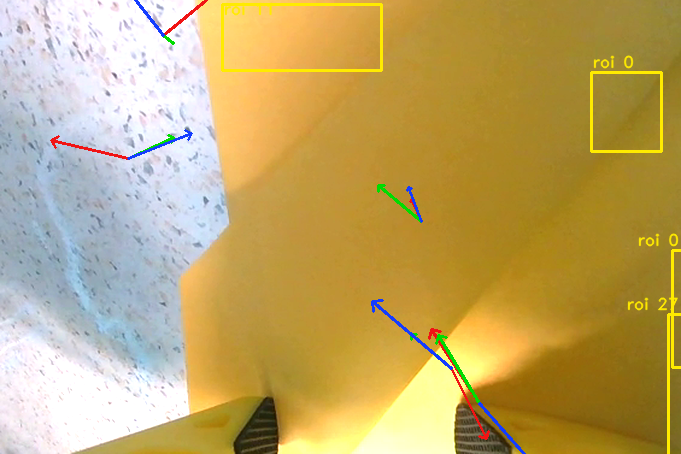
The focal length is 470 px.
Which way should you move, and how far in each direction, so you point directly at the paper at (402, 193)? Jog 0.2 inches right and 1.9 inches up.
